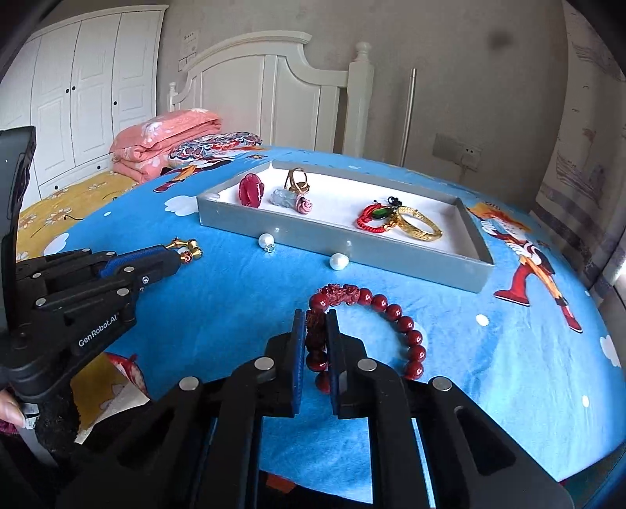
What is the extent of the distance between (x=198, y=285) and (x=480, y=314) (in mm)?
230

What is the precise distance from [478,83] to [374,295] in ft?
2.866

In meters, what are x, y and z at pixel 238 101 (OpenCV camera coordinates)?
(-0.402, -0.821, 1.025)

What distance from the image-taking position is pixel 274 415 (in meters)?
0.064

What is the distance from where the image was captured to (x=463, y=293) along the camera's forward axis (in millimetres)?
184

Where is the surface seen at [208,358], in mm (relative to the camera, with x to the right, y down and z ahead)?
(-63, 59, 123)

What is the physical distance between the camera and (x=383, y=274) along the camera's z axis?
0.654 feet

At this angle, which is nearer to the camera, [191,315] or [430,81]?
[191,315]

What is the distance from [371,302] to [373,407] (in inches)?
4.14

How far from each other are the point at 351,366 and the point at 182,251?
183mm

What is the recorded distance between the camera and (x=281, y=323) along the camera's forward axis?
5.94 inches

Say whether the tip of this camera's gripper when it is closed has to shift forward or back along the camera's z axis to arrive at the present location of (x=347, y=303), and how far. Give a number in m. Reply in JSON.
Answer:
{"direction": "forward", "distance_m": 0.030}

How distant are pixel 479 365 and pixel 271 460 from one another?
0.461 feet

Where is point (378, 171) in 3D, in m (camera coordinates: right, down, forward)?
(0.133, -0.184, 0.474)

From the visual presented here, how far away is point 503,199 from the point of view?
657mm

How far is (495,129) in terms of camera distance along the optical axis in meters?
0.562

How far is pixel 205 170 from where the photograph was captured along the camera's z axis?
42.1 centimetres

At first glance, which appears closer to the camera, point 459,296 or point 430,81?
point 459,296

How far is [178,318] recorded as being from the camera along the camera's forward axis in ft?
0.473

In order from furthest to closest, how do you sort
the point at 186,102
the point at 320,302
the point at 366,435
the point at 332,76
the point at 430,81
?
the point at 186,102
the point at 332,76
the point at 430,81
the point at 320,302
the point at 366,435

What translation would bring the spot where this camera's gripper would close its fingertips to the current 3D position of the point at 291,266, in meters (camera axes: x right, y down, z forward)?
(-0.020, -0.030, 0.070)

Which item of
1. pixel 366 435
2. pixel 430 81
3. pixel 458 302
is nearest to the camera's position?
pixel 366 435

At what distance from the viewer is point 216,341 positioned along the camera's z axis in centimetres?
13.4

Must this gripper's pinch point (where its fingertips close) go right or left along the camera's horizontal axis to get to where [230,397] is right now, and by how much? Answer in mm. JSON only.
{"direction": "left", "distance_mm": 26}

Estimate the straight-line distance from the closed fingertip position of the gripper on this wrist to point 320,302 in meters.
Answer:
0.014

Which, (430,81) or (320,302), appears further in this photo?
(430,81)

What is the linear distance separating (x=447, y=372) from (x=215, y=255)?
0.205 m
